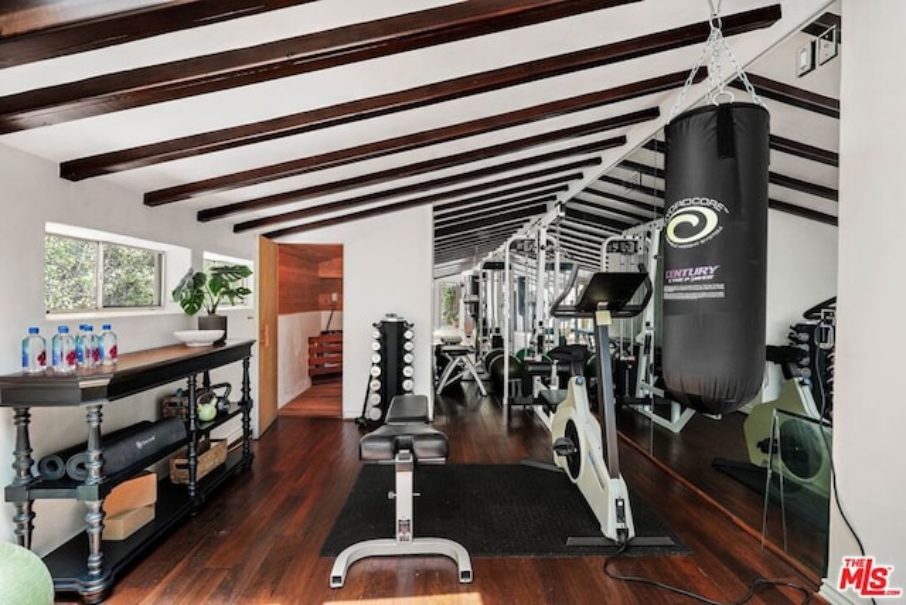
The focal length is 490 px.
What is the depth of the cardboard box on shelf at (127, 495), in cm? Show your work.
Edge pixels: (103, 502), (157, 485)
Actual size: about 31.2 cm
Size in pixels = sqrt((157 - 103)^2 + (502 - 485)^2) = 57 px
Distance = focal length * actual size / size in pixels = 490 * 31.2 / 57 = 268.2 cm
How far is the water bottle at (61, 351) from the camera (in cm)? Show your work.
Edge pixels: (62, 324), (63, 373)
Actual size: about 22.3 cm
Size in pixels = sqrt((63 - 62)^2 + (373 - 324)^2) = 49 px
Distance = focal length * actual size / size in pixels = 490 * 22.3 / 49 = 223.0 cm
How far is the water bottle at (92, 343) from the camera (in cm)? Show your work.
Edge pixels: (92, 324), (92, 367)
Actual size: about 20.7 cm
Size in pixels = 367 - 324 = 43 px
Distance = focal length * actual size / size in pixels = 490 * 20.7 / 43 = 235.9 cm
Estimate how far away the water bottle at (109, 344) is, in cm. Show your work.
Edge pixels: (108, 323), (108, 365)
Actual size: about 21.6 cm
Size in pixels = 365 - 323 = 42 px
Distance = focal length * actual size / size in pixels = 490 * 21.6 / 42 = 252.0 cm
